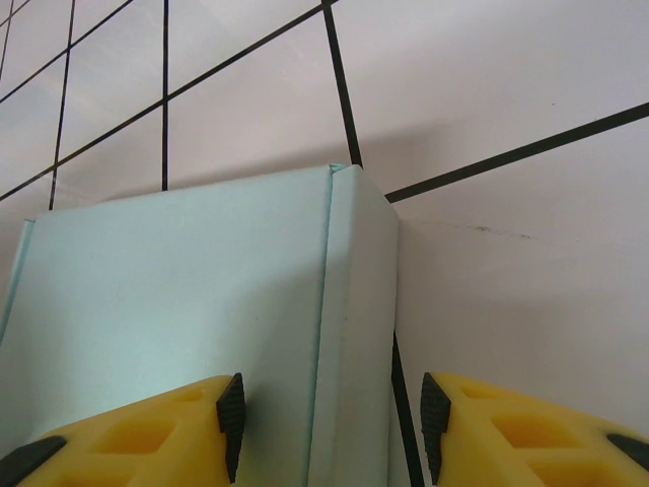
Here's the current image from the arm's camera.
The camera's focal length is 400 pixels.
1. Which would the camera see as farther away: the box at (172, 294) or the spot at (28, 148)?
The spot at (28, 148).
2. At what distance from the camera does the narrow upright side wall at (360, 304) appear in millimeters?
99mm.
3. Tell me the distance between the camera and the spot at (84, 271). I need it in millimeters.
138mm.
